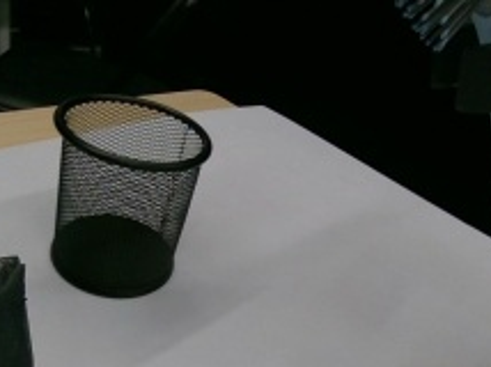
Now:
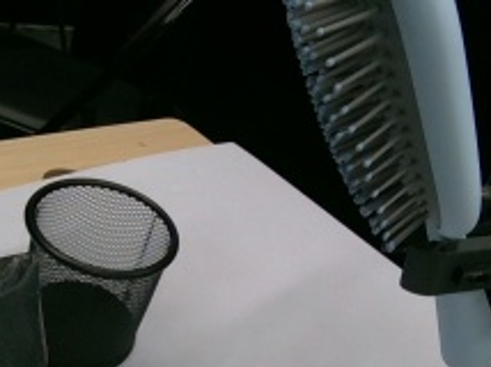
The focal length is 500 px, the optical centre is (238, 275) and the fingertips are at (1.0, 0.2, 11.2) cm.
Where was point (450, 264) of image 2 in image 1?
out of view
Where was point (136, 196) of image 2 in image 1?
[167, 111]
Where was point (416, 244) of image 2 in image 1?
[468, 46]
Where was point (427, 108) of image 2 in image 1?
out of view
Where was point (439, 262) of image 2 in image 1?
out of view
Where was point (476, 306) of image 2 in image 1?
out of view
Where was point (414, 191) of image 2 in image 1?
out of view
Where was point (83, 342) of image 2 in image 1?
[119, 267]
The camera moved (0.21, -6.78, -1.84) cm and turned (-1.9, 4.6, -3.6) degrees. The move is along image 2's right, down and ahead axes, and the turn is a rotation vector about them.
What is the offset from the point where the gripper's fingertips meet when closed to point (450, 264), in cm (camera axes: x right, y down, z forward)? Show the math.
Match in image 1: out of view, so can't triangulate
Depth by eye ~ 19.0 cm
Right of the camera = (x - centre x) * depth / focal length = (450 - 238) * 19.0 / 500 = 8.1 cm
Down from the camera = (y - centre y) * depth / focal length = (264 - 275) * 19.0 / 500 = -0.4 cm
Offset = (right, down, depth) - fingertips = (8.1, -0.4, 19.0) - (1.0, 0.2, 11.2) = (7.1, -0.6, 7.8) cm
Between the fingers? no
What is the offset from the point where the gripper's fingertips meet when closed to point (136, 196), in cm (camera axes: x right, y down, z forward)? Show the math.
Match in image 1: (167, 111)
Lens distortion: small
Without the rotation = (167, 111) rotated by (1.9, -4.6, 3.6) degrees = (136, 84)
Parallax in y = 84 - 196 = -112 px
Pixels from centre = 84 - 275 = -191 px
Depth = (focal length * move down - pixels from centre * move ahead) / parallax = (500 * (-6.78) - (-191) * (-1.84)) / (-112) = (-3390 - 351.44) / (-112) = -3741.44 / (-112) = 33.4 cm
Right of the camera = (x - centre x) * depth / focal length = (136 - 238) * 33.4 / 500 = -6.8 cm
Down from the camera = (y - centre y) * depth / focal length = (196 - 275) * 33.4 / 500 = -5.3 cm
Offset = (right, down, depth) - fingertips = (-6.8, -5.3, 33.4) - (1.0, 0.2, 11.2) = (-7.8, -5.5, 22.2) cm
Between the fingers? no
